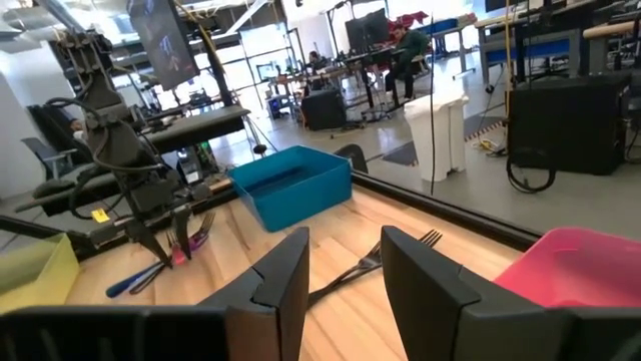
Input: Determine how far the end effector tips are from the fork at [371, 262].
1) 47.3 cm 2) 30.7 cm 3) 19.9 cm
Output: 2) 30.7 cm
